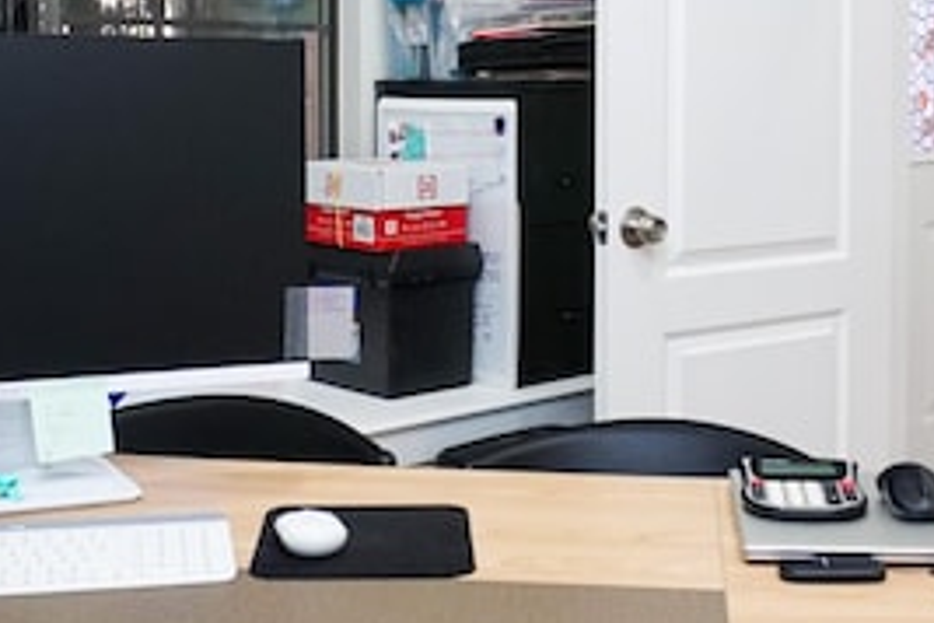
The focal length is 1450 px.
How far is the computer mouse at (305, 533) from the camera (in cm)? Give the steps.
Edge pixels: (273, 531), (349, 531)
True span ~ 7.4 cm
Span in the image = 349 - 273 = 76 px
Distance from the camera = focal length * true span / span in the image = 1450 * 7.4 / 76 = 141.2 cm
